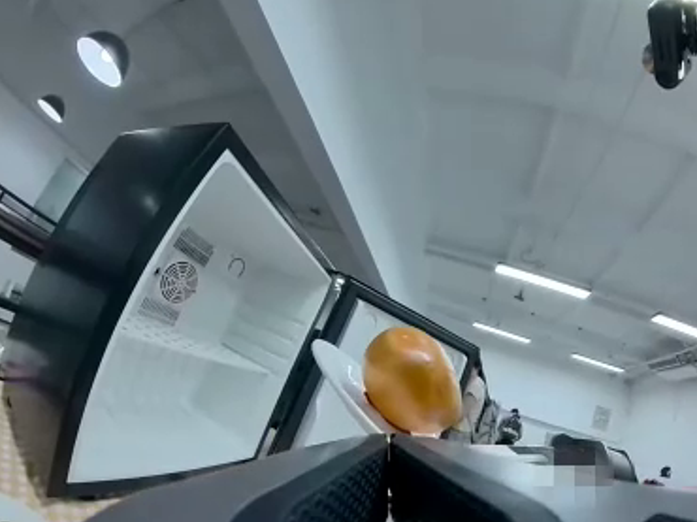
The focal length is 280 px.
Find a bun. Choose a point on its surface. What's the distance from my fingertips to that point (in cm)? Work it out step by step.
Where the fingertips would meet: pixel (404, 422), depth: about 11.0 cm
Bun: pixel (409, 375), depth: about 19.4 cm
Ahead = object depth - fingertip depth = 19.4 - 11.0 = 8.4 cm
Right of the fingertips: about 0.9 cm
Down from the fingertips: about 0.5 cm
Straight-line distance = sqrt(ahead^2 + right^2 + down^2) = sqrt(8.4^2 + 0.9^2 + 0.5^2) = 8.5 cm
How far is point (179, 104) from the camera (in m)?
2.651
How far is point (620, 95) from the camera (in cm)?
172.6
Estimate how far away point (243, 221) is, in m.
0.447
